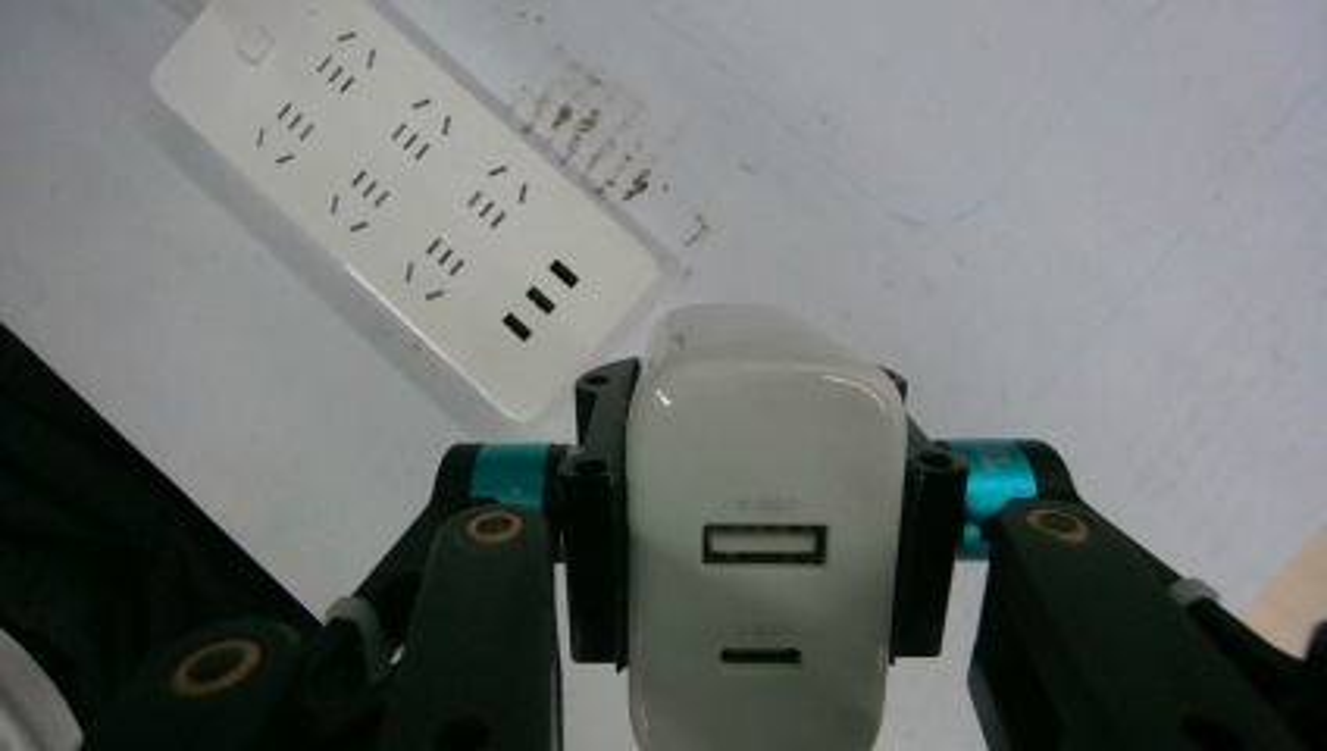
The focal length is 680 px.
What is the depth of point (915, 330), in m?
0.289
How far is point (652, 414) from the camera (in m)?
0.075
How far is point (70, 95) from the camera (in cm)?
30.6
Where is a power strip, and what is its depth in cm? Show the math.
Pixel: (402, 176)
Edge pixels: (334, 255), (475, 99)
Size in pixels = √((475 - 334)² + (255 - 99)²) = 210 px
Real size ≈ 8.4 cm
Distance = focal length · real size / size in pixels = 680 · 8.4 / 210 = 27.2 cm
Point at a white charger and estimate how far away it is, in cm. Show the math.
Pixel: (768, 430)
Edge pixels: (630, 528), (896, 528)
Size in pixels = 896 - 630 = 266 px
Real size ≈ 3.0 cm
Distance = focal length · real size / size in pixels = 680 · 3.0 / 266 = 7.7 cm
